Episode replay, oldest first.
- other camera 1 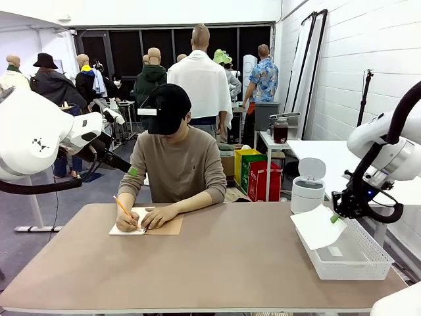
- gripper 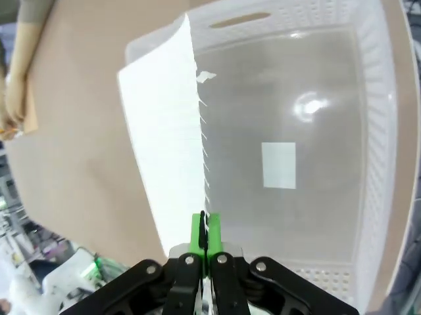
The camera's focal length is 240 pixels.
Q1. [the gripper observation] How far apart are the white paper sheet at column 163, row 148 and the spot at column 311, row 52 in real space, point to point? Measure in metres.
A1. 0.159 metres

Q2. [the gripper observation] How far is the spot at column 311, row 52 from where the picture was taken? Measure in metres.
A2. 0.191 metres

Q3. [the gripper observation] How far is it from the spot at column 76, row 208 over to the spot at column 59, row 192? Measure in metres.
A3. 0.083 metres

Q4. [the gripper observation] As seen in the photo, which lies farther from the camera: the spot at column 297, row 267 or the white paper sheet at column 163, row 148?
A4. the spot at column 297, row 267

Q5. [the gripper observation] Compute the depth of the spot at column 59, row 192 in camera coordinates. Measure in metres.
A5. 0.527 metres

